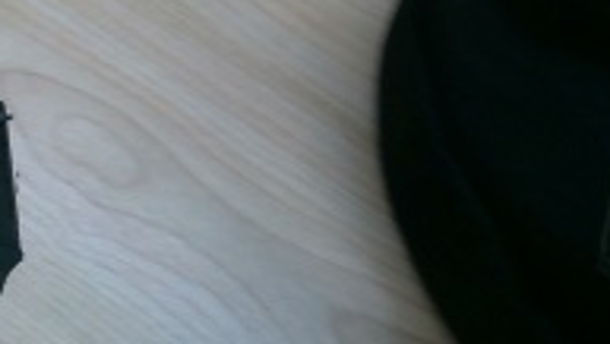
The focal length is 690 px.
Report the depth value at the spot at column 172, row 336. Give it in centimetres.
15.2 centimetres
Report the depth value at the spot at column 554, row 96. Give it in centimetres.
13.8 centimetres
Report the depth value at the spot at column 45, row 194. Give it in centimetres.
15.6 centimetres
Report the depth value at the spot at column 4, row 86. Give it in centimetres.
16.4 centimetres
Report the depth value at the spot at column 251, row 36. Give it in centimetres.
18.3 centimetres
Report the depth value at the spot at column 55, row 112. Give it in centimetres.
16.4 centimetres
